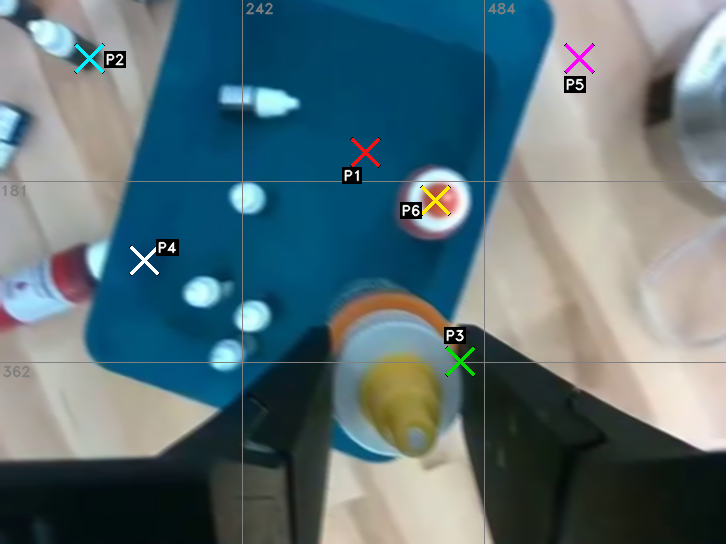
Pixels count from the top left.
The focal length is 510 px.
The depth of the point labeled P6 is 22.3 centimetres.
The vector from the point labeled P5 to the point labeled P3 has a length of 27.9 centimetres.
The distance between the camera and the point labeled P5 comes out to 31.0 centimetres.
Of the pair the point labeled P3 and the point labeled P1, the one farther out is the point labeled P1.
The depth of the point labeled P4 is 30.5 centimetres.
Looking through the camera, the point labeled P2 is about 32.1 centimetres away.
